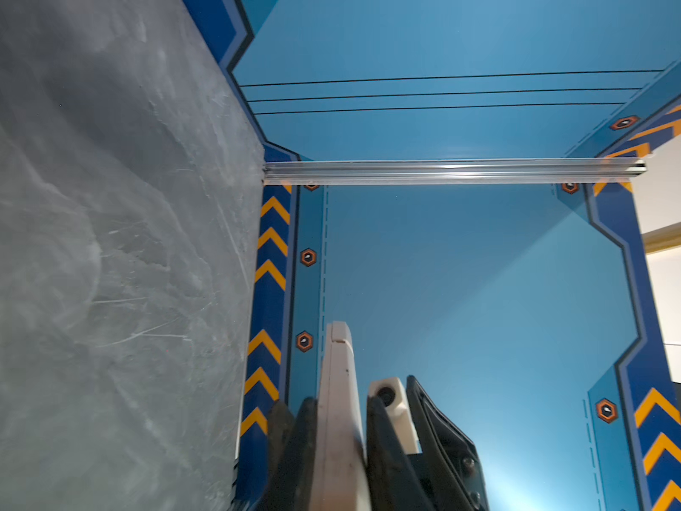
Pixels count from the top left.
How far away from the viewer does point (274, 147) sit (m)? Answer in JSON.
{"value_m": 0.709}
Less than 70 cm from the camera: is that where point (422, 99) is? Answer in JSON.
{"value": true}
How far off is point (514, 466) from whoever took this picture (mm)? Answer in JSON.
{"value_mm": 616}
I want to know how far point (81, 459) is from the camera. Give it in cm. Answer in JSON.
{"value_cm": 25.5}
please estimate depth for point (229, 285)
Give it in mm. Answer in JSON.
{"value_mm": 531}
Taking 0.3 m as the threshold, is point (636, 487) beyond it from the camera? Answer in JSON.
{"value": true}
